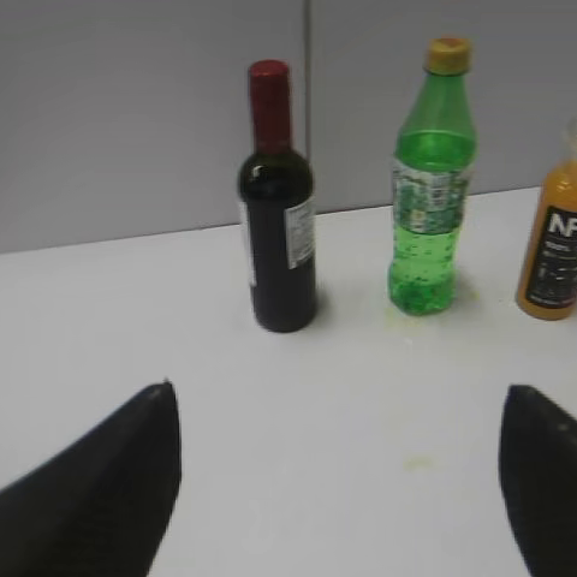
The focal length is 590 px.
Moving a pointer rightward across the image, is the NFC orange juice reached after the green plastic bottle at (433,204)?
Yes
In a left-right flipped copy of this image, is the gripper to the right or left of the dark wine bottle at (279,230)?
Left
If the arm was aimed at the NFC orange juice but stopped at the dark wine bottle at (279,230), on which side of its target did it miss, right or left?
Left
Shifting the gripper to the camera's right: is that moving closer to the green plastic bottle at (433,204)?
Yes
